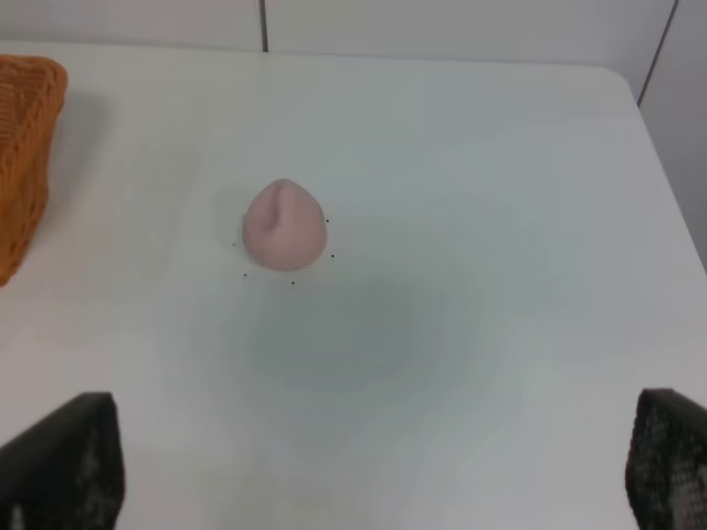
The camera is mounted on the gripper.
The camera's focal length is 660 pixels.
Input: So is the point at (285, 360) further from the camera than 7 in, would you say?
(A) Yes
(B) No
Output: (A) Yes
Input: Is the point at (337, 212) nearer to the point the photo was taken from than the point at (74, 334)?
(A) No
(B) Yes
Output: (A) No
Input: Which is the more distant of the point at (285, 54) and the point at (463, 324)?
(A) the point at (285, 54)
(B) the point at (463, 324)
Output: (A) the point at (285, 54)
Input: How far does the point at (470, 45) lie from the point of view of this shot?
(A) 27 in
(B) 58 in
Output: (A) 27 in
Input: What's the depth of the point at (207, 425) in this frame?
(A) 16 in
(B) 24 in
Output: (A) 16 in
